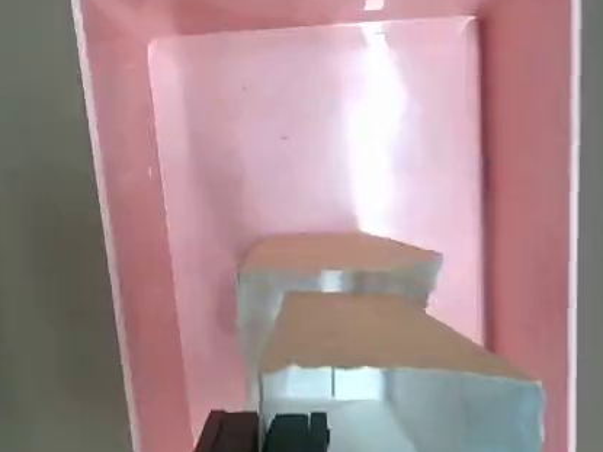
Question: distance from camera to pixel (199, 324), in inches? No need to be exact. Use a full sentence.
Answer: In this image, the depth of pixel (199, 324) is roughly 15 in.

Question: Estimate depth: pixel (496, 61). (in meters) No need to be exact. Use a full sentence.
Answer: From where the picture was taken, pixel (496, 61) is about 0.36 m away.

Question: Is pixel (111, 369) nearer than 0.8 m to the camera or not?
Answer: Yes.

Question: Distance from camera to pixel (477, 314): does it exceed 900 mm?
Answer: No.

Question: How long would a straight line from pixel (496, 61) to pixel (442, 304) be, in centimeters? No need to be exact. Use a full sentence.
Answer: In the real scene, pixel (496, 61) and pixel (442, 304) are separated by 16 cm, point to point.

